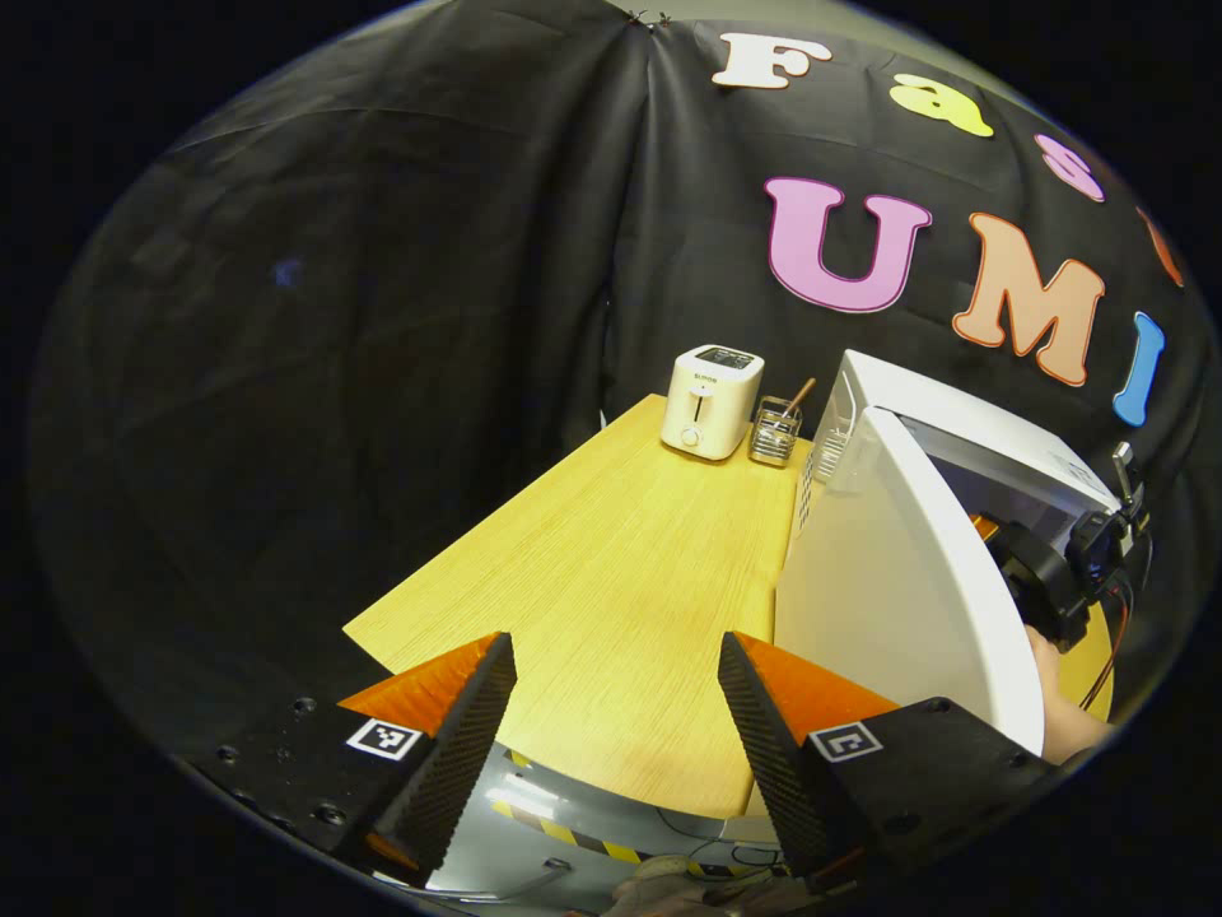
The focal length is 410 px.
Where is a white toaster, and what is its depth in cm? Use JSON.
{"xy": [709, 401], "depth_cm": 58.2}
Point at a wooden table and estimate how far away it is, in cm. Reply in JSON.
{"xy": [597, 573], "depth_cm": 39.7}
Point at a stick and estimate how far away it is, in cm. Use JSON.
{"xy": [800, 396], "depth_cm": 67.5}
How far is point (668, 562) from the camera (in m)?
0.424
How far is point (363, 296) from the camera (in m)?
0.370
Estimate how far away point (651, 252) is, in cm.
74.3
